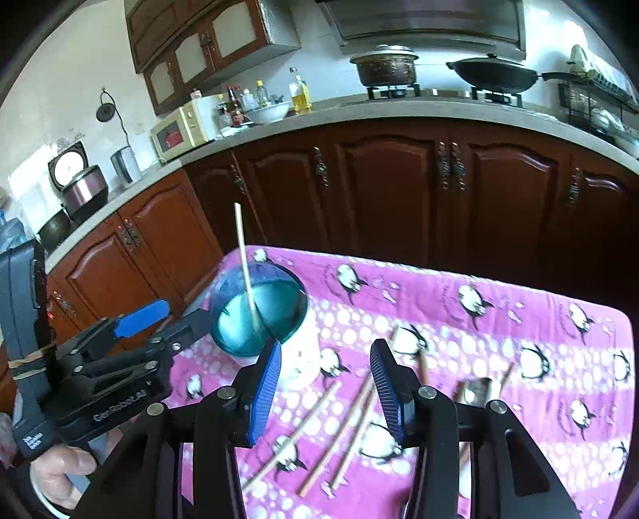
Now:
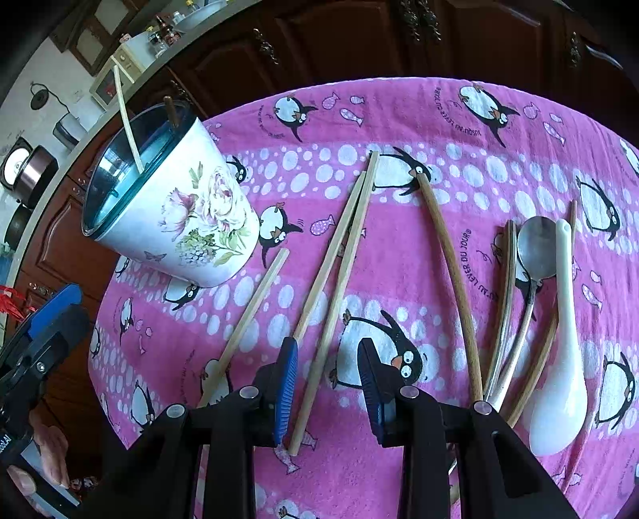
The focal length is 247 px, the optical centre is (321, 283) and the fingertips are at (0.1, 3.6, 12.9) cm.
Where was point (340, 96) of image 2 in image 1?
[385, 280]
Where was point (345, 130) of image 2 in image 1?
[383, 306]
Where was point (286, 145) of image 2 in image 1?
[342, 304]
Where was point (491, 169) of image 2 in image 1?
[464, 345]
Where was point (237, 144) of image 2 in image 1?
[304, 287]
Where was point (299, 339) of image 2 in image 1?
[344, 432]
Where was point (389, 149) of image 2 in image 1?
[407, 325]
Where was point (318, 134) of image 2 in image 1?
[365, 303]
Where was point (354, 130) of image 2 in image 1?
[388, 307]
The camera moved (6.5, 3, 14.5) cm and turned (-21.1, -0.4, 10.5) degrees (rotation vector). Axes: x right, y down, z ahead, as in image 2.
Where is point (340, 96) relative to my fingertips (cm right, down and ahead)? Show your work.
Same point in image 1: (385, 280)
Lens distortion: too large to triangulate
Depth ≈ 18.9 cm
Right of the camera ≈ 1.8 cm
Down from the camera ≈ -18.2 cm
From the fingertips = (right, down, depth) - fingertips = (1.8, -18.2, 18.9) - (0.1, 3.6, 12.9) = (1.7, -21.8, 6.0) cm
Is that point where the fingertips would close? no
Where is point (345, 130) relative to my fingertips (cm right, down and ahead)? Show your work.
Same point in image 1: (383, 306)
Lens distortion: too large to triangulate
Depth ≈ 20.1 cm
Right of the camera ≈ 2.2 cm
Down from the camera ≈ -14.5 cm
From the fingertips = (right, down, depth) - fingertips = (2.2, -14.5, 20.1) - (0.1, 3.6, 12.9) = (2.1, -18.1, 7.2) cm
Is that point where the fingertips would close? no
